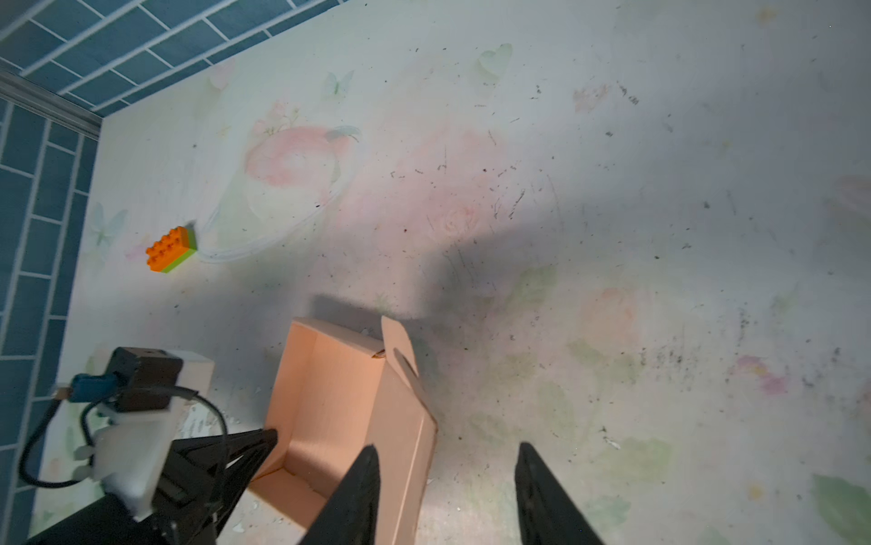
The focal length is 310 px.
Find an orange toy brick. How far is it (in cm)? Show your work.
Position in the image: (173, 248)
Endpoints: (150, 266), (192, 233)
Size in pixels = √((192 − 150)² + (266 − 233)²) = 53 px
Actual size ≈ 7.0 cm
Depth = focal length × actual size ÷ size in pixels = 310 × 7.0 ÷ 53 = 40.9 cm
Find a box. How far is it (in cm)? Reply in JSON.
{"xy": [349, 400], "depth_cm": 30.1}
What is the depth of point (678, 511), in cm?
20.8
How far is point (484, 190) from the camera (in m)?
0.293
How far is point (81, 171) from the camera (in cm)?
57.9
